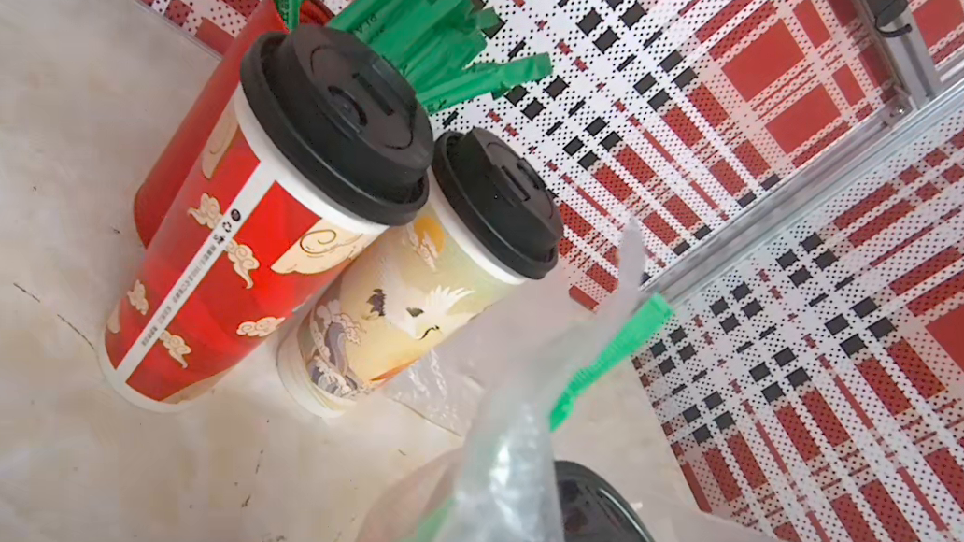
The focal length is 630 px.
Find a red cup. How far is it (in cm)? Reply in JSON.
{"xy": [309, 166], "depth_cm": 21.8}
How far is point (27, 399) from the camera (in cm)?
28.0
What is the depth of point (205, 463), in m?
0.325
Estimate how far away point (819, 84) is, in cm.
74.3
